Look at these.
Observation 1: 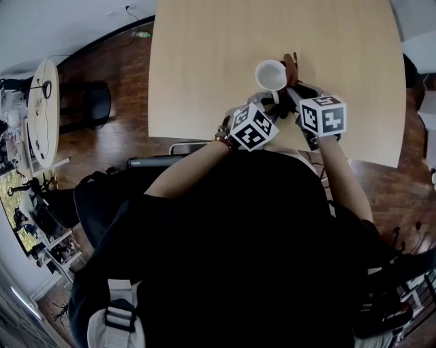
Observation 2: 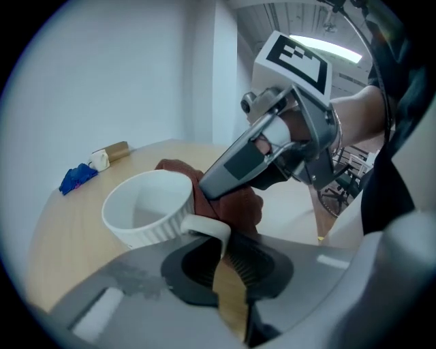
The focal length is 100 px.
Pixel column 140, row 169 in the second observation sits 326 mm from the camera.
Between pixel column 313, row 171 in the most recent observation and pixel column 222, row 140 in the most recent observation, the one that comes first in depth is pixel column 313, row 171 in the most recent observation.
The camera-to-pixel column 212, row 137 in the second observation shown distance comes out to 969 mm.
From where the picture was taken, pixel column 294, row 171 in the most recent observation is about 88 mm away.
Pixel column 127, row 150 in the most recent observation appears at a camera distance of 498 mm.
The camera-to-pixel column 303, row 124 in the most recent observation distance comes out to 56 mm.
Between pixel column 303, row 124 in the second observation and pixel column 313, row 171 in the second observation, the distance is 48 mm.
